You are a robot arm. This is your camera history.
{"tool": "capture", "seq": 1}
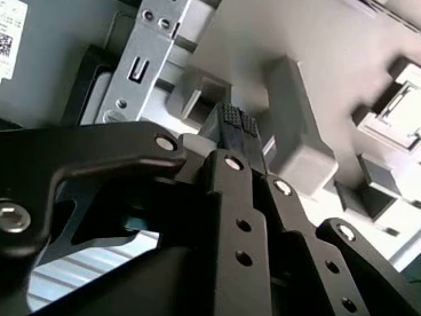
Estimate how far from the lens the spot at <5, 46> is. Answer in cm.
19.9
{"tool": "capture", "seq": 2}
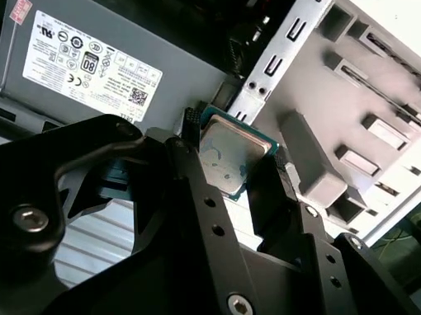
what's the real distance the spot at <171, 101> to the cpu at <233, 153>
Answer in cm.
8.2
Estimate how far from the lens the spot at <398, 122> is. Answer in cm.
38.4
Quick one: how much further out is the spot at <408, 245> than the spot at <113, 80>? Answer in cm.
139.6
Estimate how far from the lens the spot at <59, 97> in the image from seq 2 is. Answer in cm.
21.2
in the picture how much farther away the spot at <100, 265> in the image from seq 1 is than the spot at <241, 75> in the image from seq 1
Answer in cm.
10.5
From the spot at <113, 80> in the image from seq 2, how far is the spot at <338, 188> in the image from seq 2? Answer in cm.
18.8
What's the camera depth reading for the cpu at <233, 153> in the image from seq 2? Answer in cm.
14.7
